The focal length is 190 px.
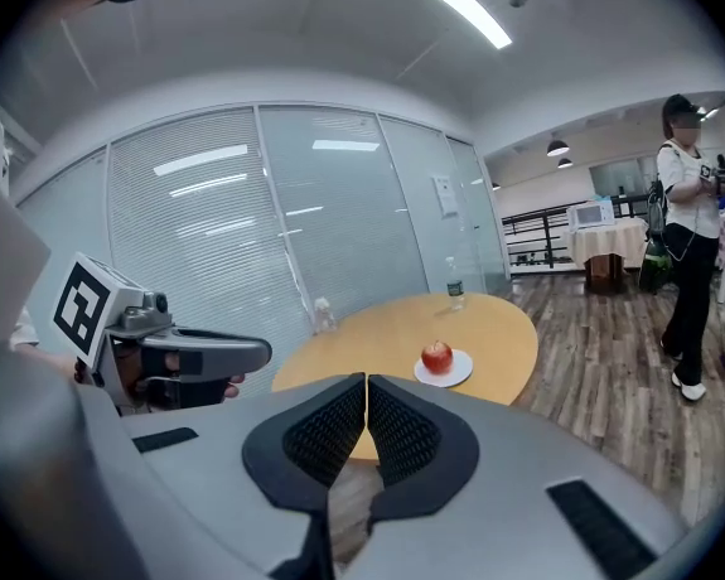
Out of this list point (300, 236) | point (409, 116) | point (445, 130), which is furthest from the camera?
point (445, 130)

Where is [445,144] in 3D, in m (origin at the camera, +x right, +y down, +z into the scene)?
(1.070, -1.873, 1.940)

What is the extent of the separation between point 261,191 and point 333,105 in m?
1.00

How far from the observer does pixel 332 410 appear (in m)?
0.08

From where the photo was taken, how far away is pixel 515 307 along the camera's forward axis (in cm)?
60.9

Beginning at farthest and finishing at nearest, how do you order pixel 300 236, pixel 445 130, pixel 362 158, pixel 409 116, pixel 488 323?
1. pixel 445 130
2. pixel 409 116
3. pixel 362 158
4. pixel 300 236
5. pixel 488 323

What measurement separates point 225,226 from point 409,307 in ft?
3.72

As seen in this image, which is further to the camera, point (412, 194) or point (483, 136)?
point (483, 136)

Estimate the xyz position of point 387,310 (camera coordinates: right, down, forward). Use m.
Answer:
(0.142, 0.119, 1.064)

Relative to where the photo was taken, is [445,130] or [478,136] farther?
[478,136]

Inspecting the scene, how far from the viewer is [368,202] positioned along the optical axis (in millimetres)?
1387

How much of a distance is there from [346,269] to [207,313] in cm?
90.0

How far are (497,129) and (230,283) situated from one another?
3.96 metres

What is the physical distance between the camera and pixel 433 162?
1.79 meters

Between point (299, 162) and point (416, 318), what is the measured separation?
123.9 cm

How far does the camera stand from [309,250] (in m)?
1.18

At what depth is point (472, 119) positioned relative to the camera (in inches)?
88.16

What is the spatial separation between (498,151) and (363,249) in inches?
120.57

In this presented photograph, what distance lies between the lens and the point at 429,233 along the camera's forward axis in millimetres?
1729

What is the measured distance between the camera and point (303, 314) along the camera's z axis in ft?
3.85

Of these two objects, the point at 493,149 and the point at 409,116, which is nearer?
the point at 409,116

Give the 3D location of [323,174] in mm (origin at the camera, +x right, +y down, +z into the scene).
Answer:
(-281, -812, 1197)

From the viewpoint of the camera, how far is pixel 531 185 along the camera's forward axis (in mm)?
2939
